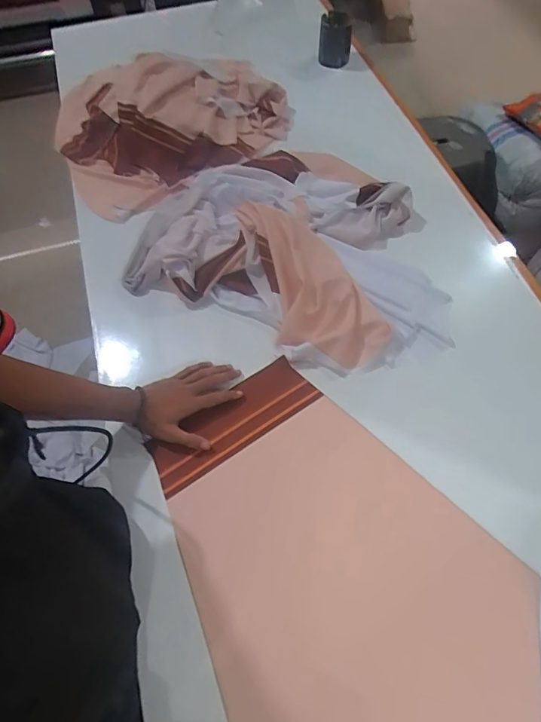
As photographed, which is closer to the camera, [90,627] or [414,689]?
[90,627]

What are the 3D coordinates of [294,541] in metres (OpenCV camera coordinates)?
(0.033, 0.254, 0.623)

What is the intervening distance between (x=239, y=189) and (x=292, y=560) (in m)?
0.670

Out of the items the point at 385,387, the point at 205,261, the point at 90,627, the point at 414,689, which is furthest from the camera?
the point at 205,261

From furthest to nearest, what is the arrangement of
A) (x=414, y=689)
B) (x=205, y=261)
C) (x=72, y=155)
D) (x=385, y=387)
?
(x=72, y=155)
(x=205, y=261)
(x=385, y=387)
(x=414, y=689)

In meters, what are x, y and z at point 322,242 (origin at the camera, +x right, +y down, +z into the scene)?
(0.095, -0.215, 0.801)

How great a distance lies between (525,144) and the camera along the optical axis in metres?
1.423

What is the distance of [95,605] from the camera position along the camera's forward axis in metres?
0.422

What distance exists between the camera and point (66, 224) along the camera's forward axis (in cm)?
201.8

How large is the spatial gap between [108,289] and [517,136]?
1412 millimetres

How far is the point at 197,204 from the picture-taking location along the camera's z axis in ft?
2.801

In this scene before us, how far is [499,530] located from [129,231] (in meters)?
0.840

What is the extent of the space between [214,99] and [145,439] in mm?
757

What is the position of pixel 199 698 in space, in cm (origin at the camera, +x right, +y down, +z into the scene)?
(-8.6, 40.7, 53.4)

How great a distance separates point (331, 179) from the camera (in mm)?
942

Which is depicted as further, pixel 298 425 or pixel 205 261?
pixel 205 261

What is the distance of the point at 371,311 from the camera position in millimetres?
753

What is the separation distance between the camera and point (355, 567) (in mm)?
605

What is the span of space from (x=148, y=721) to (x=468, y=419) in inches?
23.19

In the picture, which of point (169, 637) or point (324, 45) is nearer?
point (169, 637)

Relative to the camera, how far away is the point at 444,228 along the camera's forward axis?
0.866 m

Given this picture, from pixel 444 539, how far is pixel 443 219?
23.53 inches

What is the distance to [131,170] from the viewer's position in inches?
37.60
